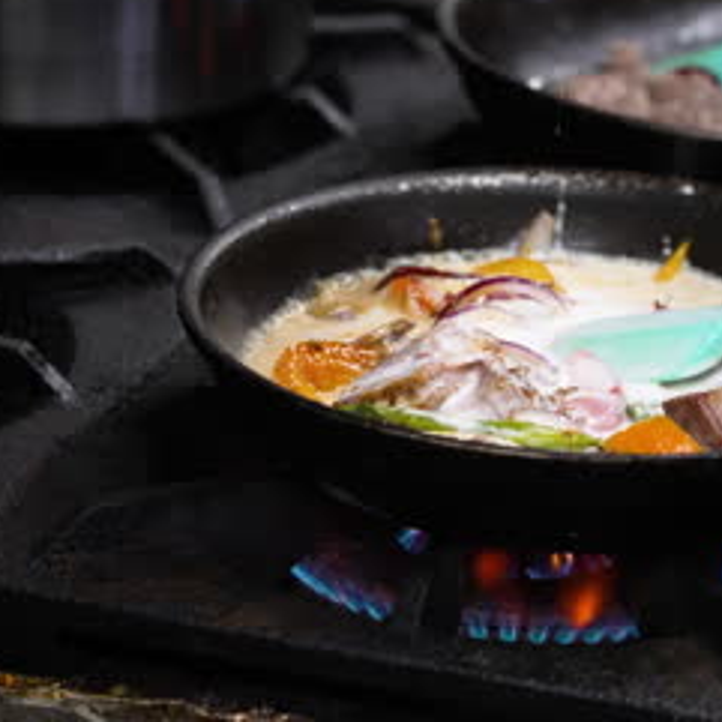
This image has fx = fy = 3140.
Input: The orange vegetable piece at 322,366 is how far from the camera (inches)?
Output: 43.0 inches
